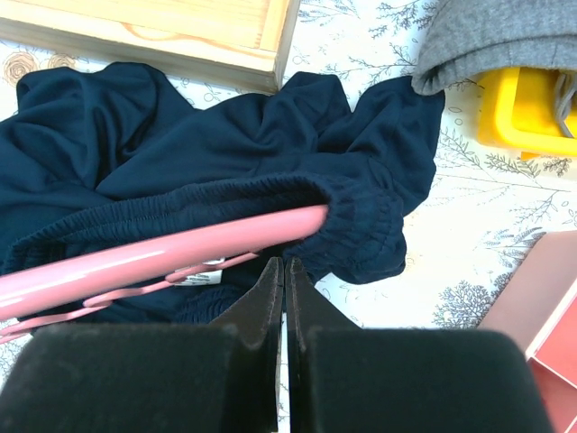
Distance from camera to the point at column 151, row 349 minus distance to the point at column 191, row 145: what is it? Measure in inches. -10.0 inches.
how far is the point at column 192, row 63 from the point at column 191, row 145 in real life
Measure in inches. 2.7 inches.
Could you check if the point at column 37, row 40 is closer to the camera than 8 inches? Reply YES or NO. NO.
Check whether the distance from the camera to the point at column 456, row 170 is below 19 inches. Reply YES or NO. YES.
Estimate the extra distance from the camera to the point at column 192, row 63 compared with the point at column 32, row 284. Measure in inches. 5.8 inches.
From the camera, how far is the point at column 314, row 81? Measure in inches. 12.0 inches.
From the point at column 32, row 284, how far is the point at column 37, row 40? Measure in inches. 11.3 inches.
